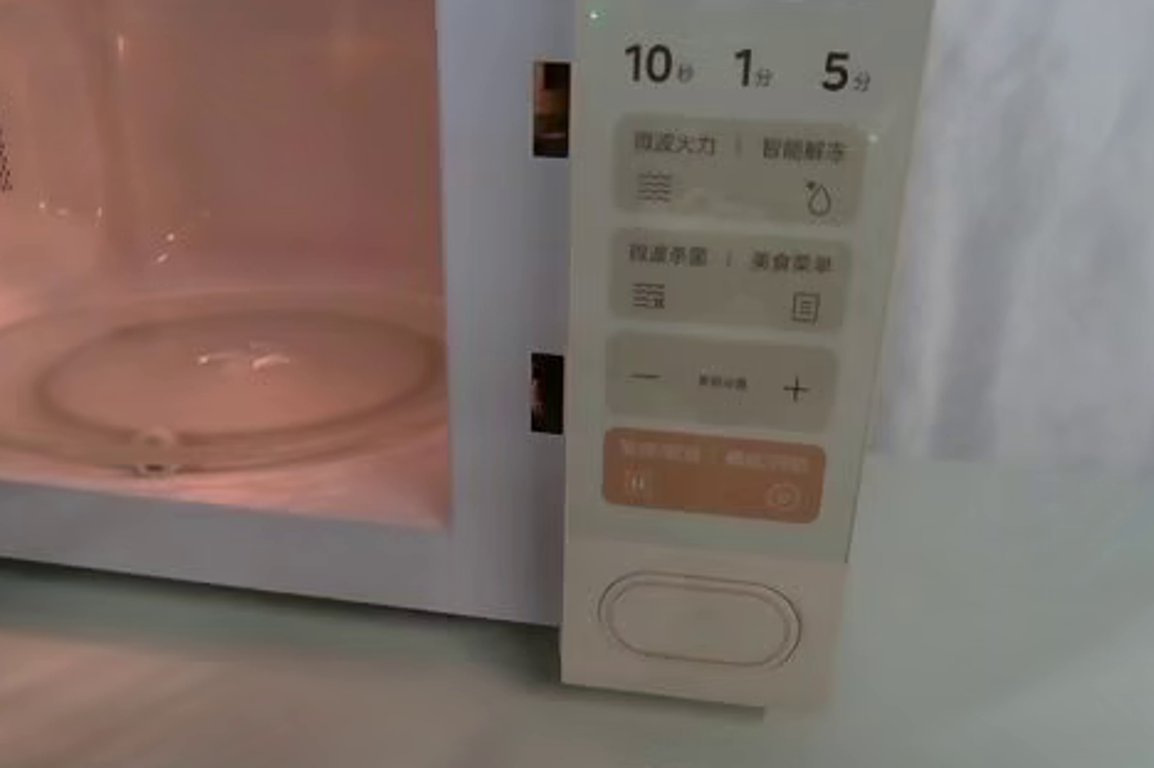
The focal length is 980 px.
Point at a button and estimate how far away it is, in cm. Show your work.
Location: (698, 621)
Endpoints: (598, 610), (800, 629)
Apparent size = sqrt((800 - 598)^2 + (629 - 610)^2) = 203 px
Real size: about 5.8 cm
Distance from the camera = focal length * real size / apparent size = 980 * 5.8 / 203 = 28.0 cm
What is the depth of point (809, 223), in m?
0.23
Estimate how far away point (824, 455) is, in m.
0.25
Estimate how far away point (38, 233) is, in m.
0.52
